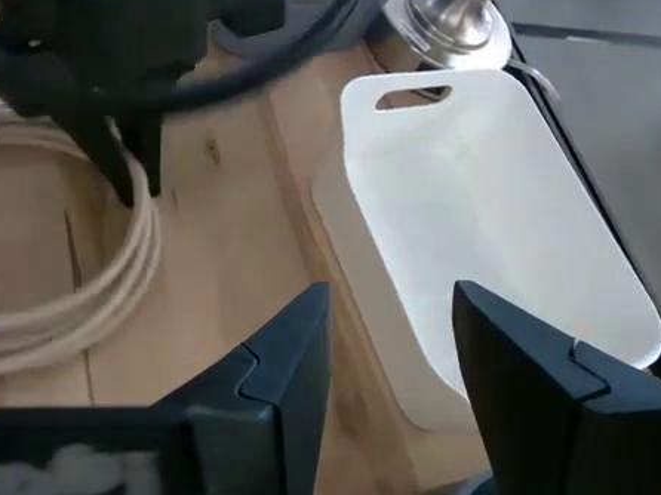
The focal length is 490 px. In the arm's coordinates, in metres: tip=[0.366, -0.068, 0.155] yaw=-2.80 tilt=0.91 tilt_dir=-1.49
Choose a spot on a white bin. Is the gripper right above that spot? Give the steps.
White bin: pixel (454, 203)
Spot straight below the gripper: (273, 410)
Error right in the image ≈ 0.120 m
Error up in the image ≈ 0.148 m
Image right, in the arm's axes = (cos(yaw), sin(yaw)) = (cos(-2.80), sin(-2.80)) = (-0.942, -0.335)
Image up, in the arm's axes = (-sin(yaw), cos(yaw)) = (0.335, -0.942)
Move = error right × image right + error up × image up = 0.120 × (-0.942, -0.335) + 0.148 × (0.335, -0.942) = (-0.063, -0.180) m
Target = tip + move = (0.366, -0.068) + (-0.063, -0.180) = (0.303, -0.248) m
Length of the move = √((-0.063)² + (-0.180)²) = 0.191 m
Lined up (within 0.02 m)? 0.191 ≥ 0.02, so no
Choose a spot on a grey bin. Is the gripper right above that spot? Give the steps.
Grey bin: pixel (306, 5)
Spot straight below the gripper: (273, 410)
Error right in the image ≈ -0.010 m (measured parallel to the ground, though from here the point appears right of the landing spot)
Error up in the image ≈ 0.239 m
Image right, in the arm's axes = (cos(yaw), sin(yaw)) = (cos(-2.80), sin(-2.80)) = (-0.942, -0.335)
Image up, in the arm's axes = (-sin(yaw), cos(yaw)) = (0.335, -0.942)
Move = error right × image right + error up × image up = -0.010 × (-0.942, -0.335) + 0.239 × (0.335, -0.942) = (0.089, -0.222) m
Target = tip + move = (0.366, -0.068) + (0.089, -0.222) = (0.455, -0.290) m
Length of the move = √(0.089² + (-0.222)²) = 0.239 m
Lined up (within 0.02 m)? 0.239 ≥ 0.02, so no
